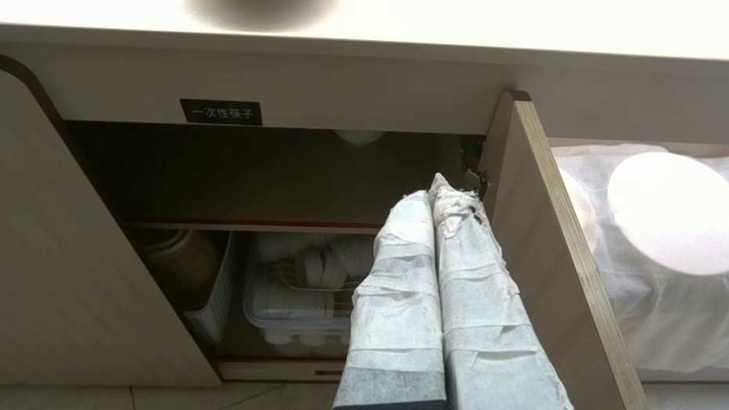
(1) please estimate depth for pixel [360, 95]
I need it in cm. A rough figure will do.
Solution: about 43 centimeters
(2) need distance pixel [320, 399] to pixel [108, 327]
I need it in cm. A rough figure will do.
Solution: about 48 centimeters
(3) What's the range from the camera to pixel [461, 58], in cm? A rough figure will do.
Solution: about 39 centimeters
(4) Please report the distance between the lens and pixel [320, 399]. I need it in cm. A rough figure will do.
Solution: about 110 centimeters
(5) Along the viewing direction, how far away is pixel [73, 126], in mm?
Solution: about 512 millimeters
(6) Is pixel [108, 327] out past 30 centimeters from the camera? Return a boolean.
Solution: true
